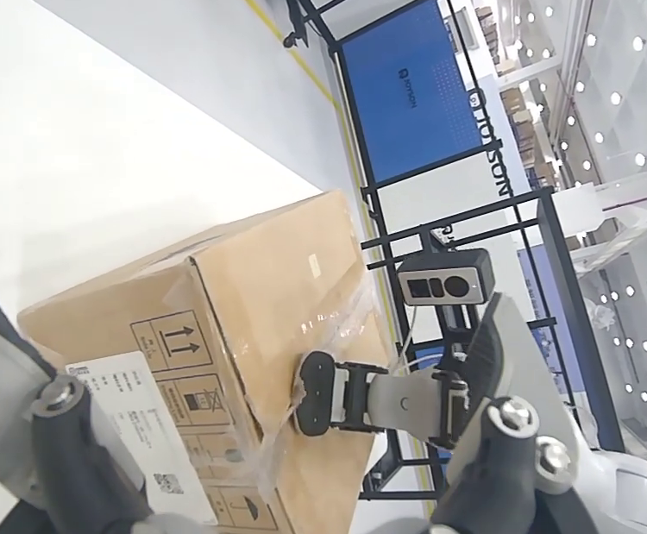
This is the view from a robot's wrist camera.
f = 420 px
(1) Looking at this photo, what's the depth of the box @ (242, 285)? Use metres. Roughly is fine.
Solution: 0.24 m
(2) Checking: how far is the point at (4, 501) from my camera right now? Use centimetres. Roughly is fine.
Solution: 23 cm
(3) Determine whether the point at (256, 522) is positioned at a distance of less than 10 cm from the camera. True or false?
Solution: false
